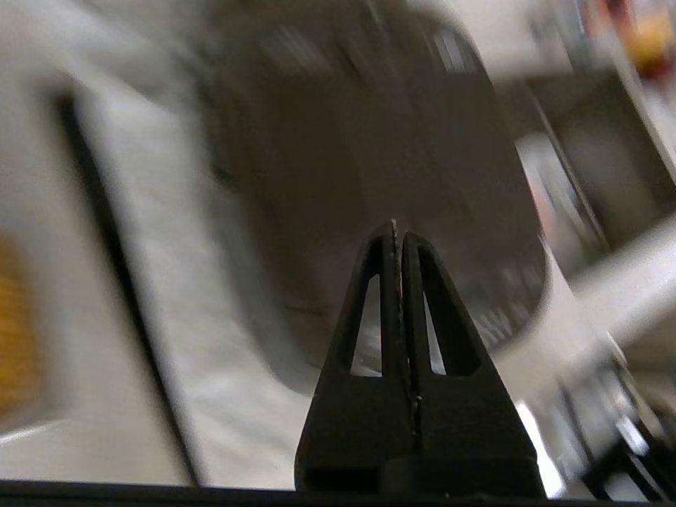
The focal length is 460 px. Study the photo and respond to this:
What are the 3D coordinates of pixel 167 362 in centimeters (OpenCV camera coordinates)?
(-15.9, 10.3, 43.1)

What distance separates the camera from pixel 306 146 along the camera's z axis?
34.8 centimetres

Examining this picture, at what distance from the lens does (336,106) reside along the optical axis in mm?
361

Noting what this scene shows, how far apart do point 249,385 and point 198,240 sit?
6.19 inches

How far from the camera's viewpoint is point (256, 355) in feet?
1.518

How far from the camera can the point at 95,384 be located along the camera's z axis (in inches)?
15.78

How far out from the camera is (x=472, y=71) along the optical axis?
0.398 meters

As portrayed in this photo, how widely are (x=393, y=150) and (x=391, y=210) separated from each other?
52 mm

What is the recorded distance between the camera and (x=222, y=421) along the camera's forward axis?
1.408 ft

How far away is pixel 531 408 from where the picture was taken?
60.4 centimetres

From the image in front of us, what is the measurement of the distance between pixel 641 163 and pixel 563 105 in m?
0.211

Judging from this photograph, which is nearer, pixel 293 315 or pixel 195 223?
pixel 293 315

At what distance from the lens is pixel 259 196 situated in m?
0.339

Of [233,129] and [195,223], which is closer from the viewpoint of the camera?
[233,129]

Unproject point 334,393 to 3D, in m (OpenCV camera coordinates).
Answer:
(-0.001, 0.025, 0.082)

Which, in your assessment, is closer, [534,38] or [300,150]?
[300,150]

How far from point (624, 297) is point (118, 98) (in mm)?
789
